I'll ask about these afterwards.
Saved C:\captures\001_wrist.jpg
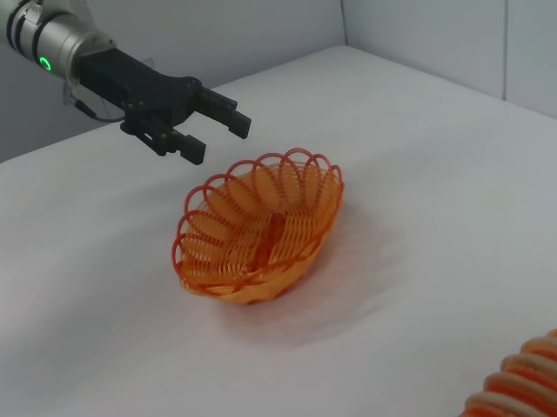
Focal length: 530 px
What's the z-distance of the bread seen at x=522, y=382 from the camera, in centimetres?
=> It's 25.3cm away.
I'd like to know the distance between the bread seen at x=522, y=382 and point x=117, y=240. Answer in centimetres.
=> About 39.3cm, straight-line.
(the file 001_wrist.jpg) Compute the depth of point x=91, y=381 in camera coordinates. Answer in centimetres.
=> Estimated at 37.4cm.
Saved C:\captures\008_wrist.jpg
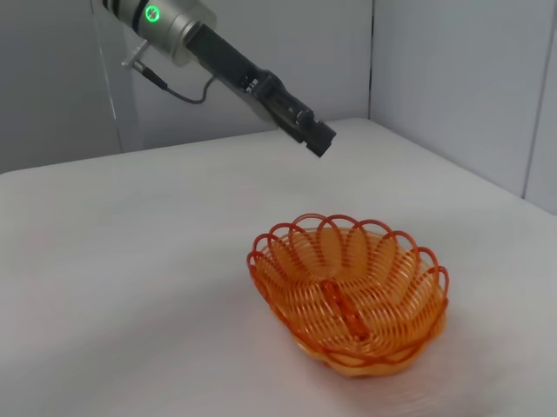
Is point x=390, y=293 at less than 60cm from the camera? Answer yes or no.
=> yes
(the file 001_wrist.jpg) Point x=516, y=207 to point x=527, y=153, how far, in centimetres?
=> Estimated: 9.2cm.
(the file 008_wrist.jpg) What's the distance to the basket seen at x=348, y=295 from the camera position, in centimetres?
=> Estimated at 42.6cm.
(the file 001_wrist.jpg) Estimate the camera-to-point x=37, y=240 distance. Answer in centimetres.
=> It's about 56.0cm away.
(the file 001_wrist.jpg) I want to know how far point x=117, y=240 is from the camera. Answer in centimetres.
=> Around 52.5cm.
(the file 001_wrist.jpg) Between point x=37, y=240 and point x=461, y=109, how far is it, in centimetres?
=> Roughly 49.0cm in a straight line.
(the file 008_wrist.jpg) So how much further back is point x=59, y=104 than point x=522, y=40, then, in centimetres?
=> by 44.9cm
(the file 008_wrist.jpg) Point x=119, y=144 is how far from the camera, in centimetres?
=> It's about 108.6cm away.
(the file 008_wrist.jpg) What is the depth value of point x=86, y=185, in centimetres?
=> It's 70.6cm away.
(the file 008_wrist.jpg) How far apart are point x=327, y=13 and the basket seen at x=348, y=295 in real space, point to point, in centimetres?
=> My estimate is 58.2cm.
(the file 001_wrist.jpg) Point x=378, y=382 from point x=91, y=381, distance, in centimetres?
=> They're about 20.0cm apart.
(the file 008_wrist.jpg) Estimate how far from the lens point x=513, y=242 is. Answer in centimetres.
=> Close to 51.3cm.
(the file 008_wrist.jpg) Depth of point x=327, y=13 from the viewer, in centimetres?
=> 86.0cm.
